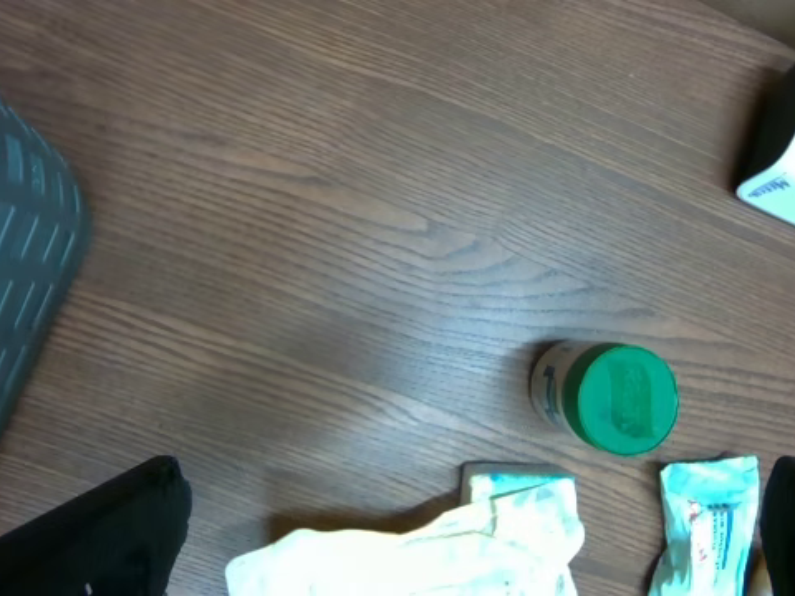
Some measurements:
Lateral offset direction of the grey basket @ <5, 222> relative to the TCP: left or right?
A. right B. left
B
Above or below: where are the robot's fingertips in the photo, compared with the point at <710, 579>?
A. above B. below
A
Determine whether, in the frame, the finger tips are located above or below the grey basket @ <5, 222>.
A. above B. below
B
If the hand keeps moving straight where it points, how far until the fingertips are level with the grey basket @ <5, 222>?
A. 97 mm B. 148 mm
B
